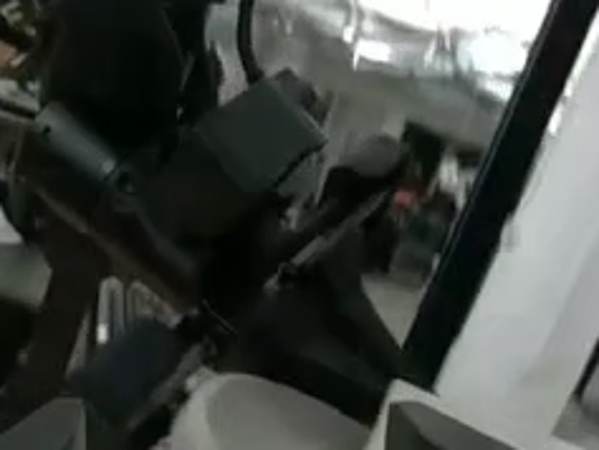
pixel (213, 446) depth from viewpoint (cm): 24.5
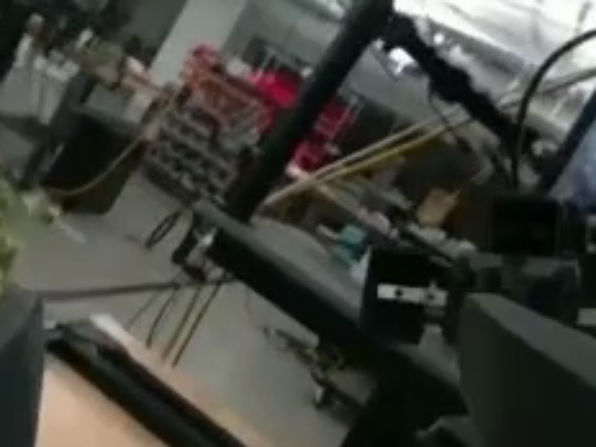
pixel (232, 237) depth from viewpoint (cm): 125.3
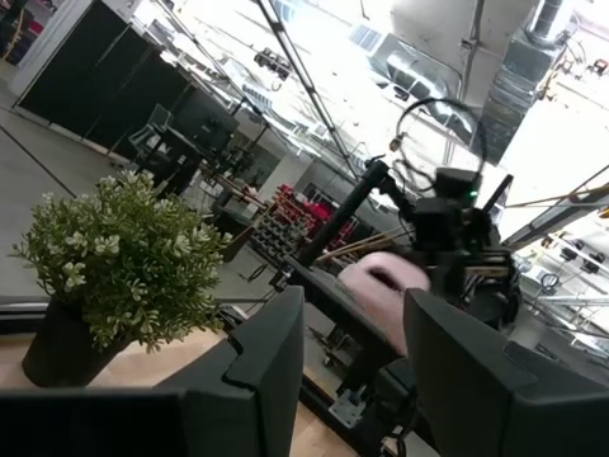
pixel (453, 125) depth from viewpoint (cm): 349.1
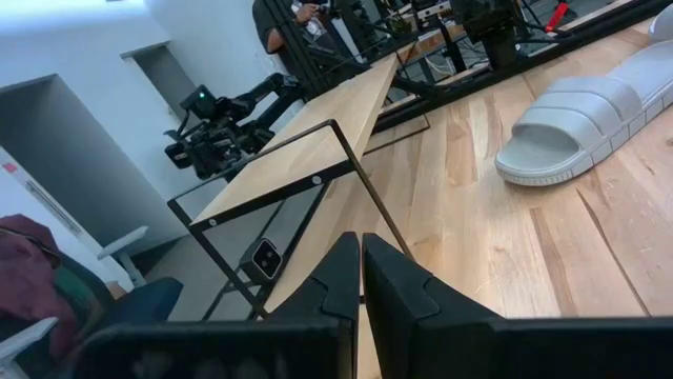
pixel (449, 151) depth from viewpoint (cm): 53.2
